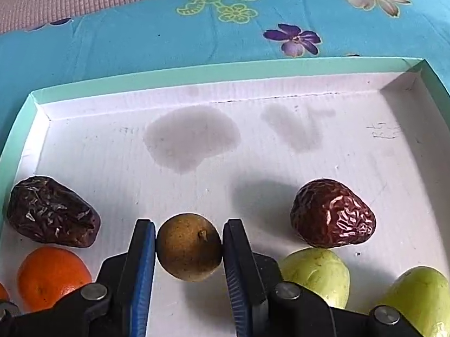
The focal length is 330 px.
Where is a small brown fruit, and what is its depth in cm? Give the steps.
Position in the image: (188, 239)
Edge pixels: (188, 213), (188, 281)
Apparent span = 281 - 213 = 68 px
True span ≈ 2.5 cm
Depth = focal length · true span / apparent span = 330 · 2.5 / 68 = 12.1 cm
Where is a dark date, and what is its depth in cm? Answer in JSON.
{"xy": [44, 210], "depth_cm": 16.4}
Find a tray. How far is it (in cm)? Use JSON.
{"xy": [218, 141], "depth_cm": 20.8}
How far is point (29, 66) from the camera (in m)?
0.292
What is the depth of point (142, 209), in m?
0.188
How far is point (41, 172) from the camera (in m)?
0.213
